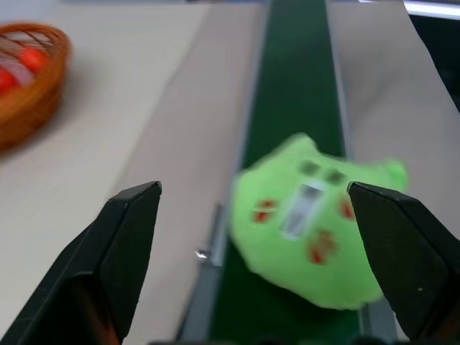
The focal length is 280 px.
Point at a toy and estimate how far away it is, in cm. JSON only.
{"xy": [313, 237], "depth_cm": 13.6}
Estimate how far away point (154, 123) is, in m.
0.358
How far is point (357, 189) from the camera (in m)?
0.099
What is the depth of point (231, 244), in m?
0.183
